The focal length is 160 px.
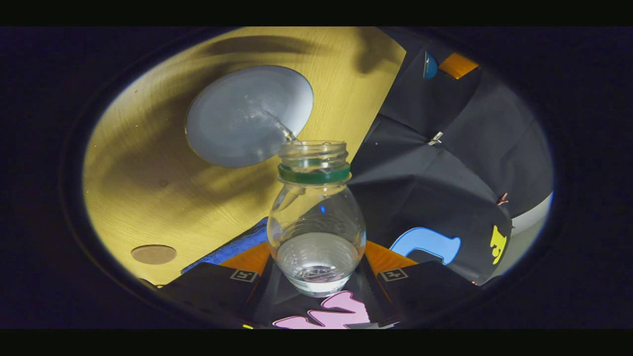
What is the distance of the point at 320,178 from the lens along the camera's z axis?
0.076m

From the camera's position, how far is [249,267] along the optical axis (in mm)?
90

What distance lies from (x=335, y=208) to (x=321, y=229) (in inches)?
0.57

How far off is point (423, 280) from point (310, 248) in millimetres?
69

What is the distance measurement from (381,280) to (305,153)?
85mm

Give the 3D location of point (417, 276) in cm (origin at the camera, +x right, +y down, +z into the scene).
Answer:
(5.8, 5.2, 6.6)

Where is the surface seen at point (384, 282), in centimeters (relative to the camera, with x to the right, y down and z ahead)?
(3.8, 5.4, 6.8)

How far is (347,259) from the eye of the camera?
3.57 inches

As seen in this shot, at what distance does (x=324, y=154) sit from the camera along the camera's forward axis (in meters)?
0.074

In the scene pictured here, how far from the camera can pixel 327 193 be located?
8.3cm

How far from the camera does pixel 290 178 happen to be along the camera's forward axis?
0.262 ft

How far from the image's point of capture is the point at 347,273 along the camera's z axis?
9.6 centimetres

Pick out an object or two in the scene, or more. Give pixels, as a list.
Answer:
- round brown coaster (153, 254)
- clear water bottle (315, 217)

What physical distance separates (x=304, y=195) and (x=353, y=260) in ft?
0.186

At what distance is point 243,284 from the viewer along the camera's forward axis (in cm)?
6.7
